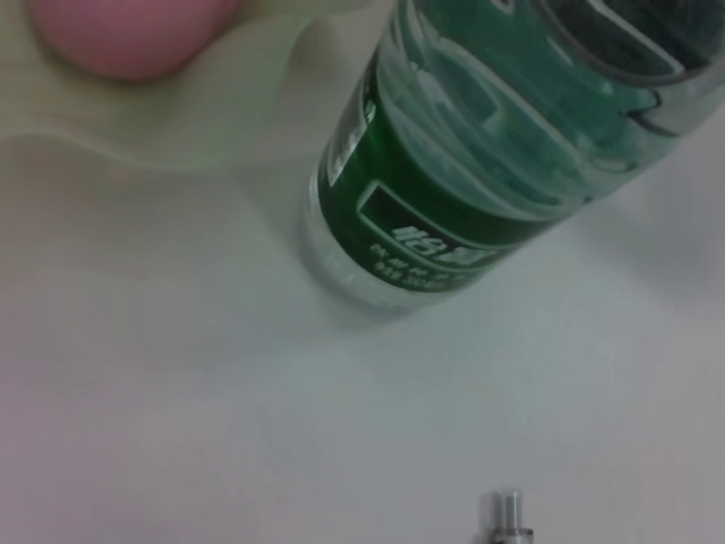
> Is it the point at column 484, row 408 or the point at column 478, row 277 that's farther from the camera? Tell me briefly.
It's the point at column 484, row 408.
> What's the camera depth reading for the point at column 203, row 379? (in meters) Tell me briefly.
It's about 0.198 metres away.
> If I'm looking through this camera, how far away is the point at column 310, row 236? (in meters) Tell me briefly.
Roughly 0.208 metres.
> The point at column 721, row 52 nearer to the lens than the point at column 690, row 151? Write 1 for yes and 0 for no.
1
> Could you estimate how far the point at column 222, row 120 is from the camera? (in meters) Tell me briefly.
Close to 0.186 metres.
